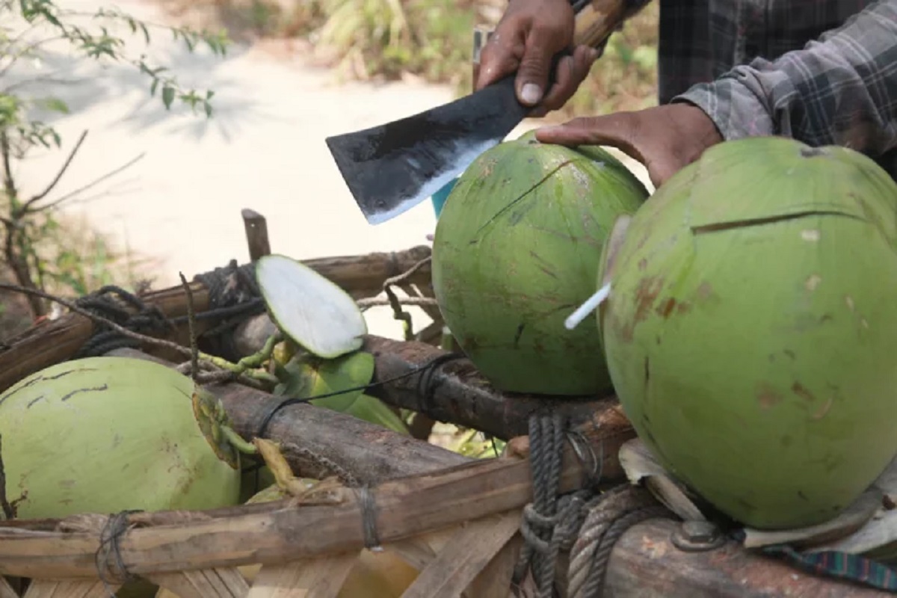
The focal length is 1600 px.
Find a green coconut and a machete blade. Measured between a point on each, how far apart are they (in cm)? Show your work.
Green coconut: pixel (530, 261), depth ~ 117.9 cm
Machete blade: pixel (423, 149), depth ~ 131.9 cm
Gap across the image ~ 12.6 cm
Depth gap = 131.9 - 117.9 = 14.0 cm
Distance = sqrt(gap across the image**2 + depth gap**2) = sqrt(12.6**2 + 14.0**2) = 18.8 cm
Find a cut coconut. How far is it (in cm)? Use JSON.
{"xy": [309, 306], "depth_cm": 141.6}
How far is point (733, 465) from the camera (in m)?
1.012
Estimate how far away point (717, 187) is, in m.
1.010
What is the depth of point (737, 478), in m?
1.016
